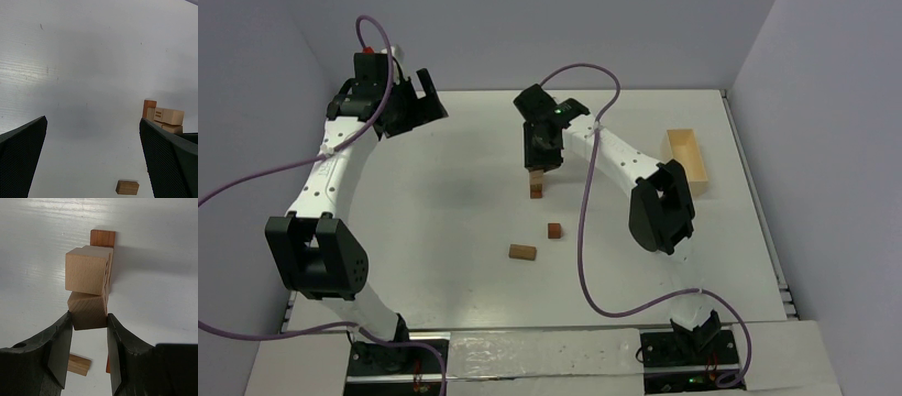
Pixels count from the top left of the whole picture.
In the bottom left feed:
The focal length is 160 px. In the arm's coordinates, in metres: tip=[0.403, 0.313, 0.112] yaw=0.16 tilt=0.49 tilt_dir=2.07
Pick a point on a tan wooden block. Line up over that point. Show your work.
Tan wooden block: at (89, 311)
Where the gripper would land: (89, 316)
Offset right in the picture ≈ 0.002 m
Offset up in the picture ≈ 0.011 m
Picture right, in the arm's axes = (cos(yaw), sin(yaw)) = (cos(0.16), sin(0.16)) = (0.987, 0.159)
Picture up, in the arm's axes = (-sin(yaw), cos(yaw)) = (-0.159, 0.987)
Move = offset right × picture right + offset up × picture up = 0.002 × (0.987, 0.159) + 0.011 × (-0.159, 0.987) = (0.000, 0.011) m
Goal = tip + move = (0.403, 0.313) + (0.000, 0.011) = (0.403, 0.324) m
Length of the move = √(0.000² + 0.011²) = 0.011 m
Lined up to begin with (within 0.02 m)? 0.011 < 0.02, so yes
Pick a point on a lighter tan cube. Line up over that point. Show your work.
Lighter tan cube: at (86, 274)
Where the gripper would land: (89, 316)
Offset right in the picture ≈ 0.000 m
Offset up in the picture ≈ 0.043 m
Picture right, in the arm's axes = (cos(yaw), sin(yaw)) = (cos(0.16), sin(0.16)) = (0.987, 0.159)
Picture up, in the arm's axes = (-sin(yaw), cos(yaw)) = (-0.159, 0.987)
Move = offset right × picture right + offset up × picture up = 0.000 × (0.987, 0.159) + 0.043 × (-0.159, 0.987) = (-0.007, 0.042) m
Goal = tip + move = (0.403, 0.313) + (-0.007, 0.042) = (0.396, 0.355) m
Length of the move = √((-0.007)² + 0.042²) = 0.043 m
Lined up to begin with (within 0.02 m)? 0.043 ≥ 0.02, so no
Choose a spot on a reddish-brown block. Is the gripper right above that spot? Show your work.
Reddish-brown block: at (102, 238)
Where the gripper would land: (89, 316)
Offset right in the picture ≈ -0.001 m
Offset up in the picture ≈ 0.062 m
Picture right, in the arm's axes = (cos(yaw), sin(yaw)) = (cos(0.16), sin(0.16)) = (0.987, 0.159)
Picture up, in the arm's axes = (-sin(yaw), cos(yaw)) = (-0.159, 0.987)
Move = offset right × picture right + offset up × picture up = -0.001 × (0.987, 0.159) + 0.062 × (-0.159, 0.987) = (-0.011, 0.061) m
Goal = tip + move = (0.403, 0.313) + (-0.011, 0.061) = (0.392, 0.374) m
Length of the move = √((-0.011)² + 0.061²) = 0.062 m
Lined up (within 0.02 m)? 0.062 ≥ 0.02, so no
